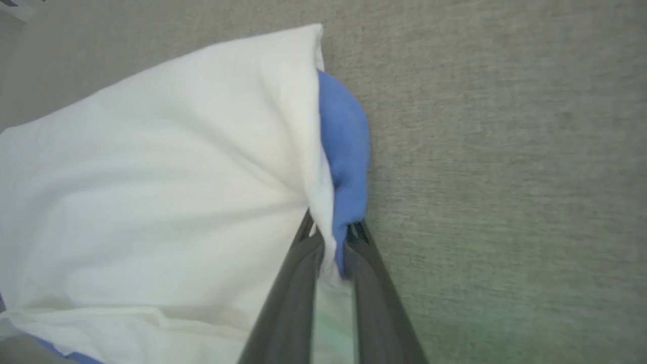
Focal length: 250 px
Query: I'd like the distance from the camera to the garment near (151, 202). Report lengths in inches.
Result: 6 inches
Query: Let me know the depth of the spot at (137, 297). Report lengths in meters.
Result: 0.16 meters
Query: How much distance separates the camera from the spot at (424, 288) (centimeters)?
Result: 10 centimeters
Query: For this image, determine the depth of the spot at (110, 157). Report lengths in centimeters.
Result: 16 centimeters
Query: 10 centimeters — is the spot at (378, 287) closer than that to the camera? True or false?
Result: true
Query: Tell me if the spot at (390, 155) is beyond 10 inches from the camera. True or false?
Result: false
